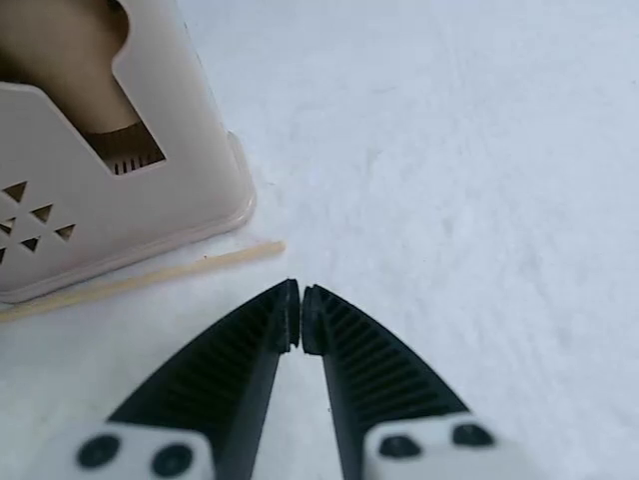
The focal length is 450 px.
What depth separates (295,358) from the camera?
0.207 meters

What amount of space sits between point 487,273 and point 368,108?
12.3 centimetres

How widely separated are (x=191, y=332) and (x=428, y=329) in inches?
4.40

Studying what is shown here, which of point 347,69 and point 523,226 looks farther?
point 347,69

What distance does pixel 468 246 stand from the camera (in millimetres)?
223

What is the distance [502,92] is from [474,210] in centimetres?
8.5

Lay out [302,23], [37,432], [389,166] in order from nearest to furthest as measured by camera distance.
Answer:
1. [37,432]
2. [389,166]
3. [302,23]

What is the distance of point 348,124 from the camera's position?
0.271 metres

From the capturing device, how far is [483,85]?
27.3cm

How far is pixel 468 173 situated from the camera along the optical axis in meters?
0.244

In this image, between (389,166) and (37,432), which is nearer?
(37,432)

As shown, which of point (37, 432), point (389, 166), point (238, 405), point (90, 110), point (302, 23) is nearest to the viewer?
point (238, 405)

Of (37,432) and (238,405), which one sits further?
(37,432)

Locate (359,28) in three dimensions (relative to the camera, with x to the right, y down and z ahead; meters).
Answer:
(0.032, -0.140, 0.313)

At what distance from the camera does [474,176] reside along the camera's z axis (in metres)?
0.243

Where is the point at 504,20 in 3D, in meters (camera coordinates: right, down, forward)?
(0.125, -0.139, 0.298)

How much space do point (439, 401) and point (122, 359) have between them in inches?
6.85

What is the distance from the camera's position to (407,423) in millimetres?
81

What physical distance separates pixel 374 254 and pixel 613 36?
210mm

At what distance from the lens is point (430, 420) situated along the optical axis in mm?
82

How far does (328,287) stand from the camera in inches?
8.72

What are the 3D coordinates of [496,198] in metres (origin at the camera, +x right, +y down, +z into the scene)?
(0.094, -0.018, 0.234)

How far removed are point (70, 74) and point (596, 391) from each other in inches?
8.89
